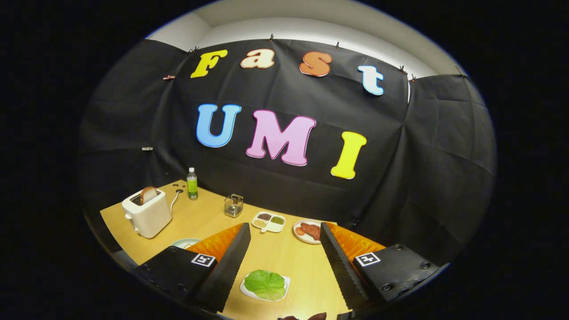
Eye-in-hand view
The point at (209, 131) — depth? (in millimeters) Tell me briefly.

Roughly 815 millimeters from the viewpoint.

The point at (312, 202) — depth? (in millimeters) Tell me briefly.

Roughly 846 millimeters from the viewpoint.

The point at (403, 134) — depth? (in millimeters) Tell me briefly.

Roughly 697 millimeters from the viewpoint.

The point at (260, 174) — depth? (in millimeters) Tell me briefly.

Roughly 835 millimeters from the viewpoint.

The point at (194, 170) — depth? (in millimeters) Tell me briefly.

Roughly 877 millimeters from the viewpoint.

The point at (306, 175) — depth? (in millimeters) Tell me briefly.

Roughly 815 millimeters from the viewpoint.

how far away is the point at (411, 135) from the camera in this shot
(in millimeters) Answer in a sentence.

I'd estimate 643 millimeters.

